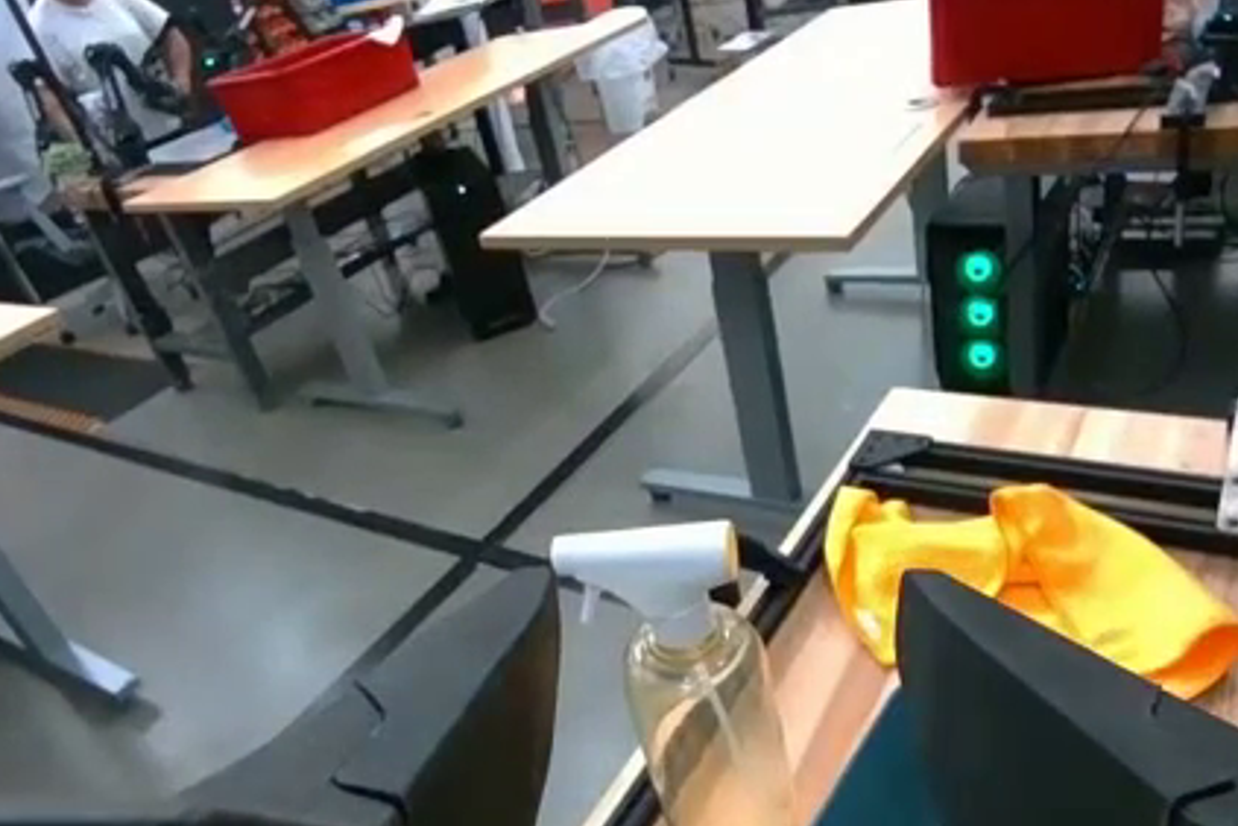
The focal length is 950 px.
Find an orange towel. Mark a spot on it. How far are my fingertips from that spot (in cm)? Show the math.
Where the fingertips would meet: pixel (741, 619), depth ≈ 11.0 cm
Orange towel: pixel (1046, 557), depth ≈ 68.8 cm
Forward = object depth - fingertip depth = 68.8 - 11.0 = 57.8 cm
Right of the fingertips ≈ 27.6 cm
Down from the fingertips ≈ 5.7 cm
Distance = √(forward² + right² + down²) = √(57.8² + 27.6² + 5.7²) = 64.3 cm
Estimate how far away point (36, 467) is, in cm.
360.3
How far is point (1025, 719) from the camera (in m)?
0.077
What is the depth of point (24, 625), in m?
2.317
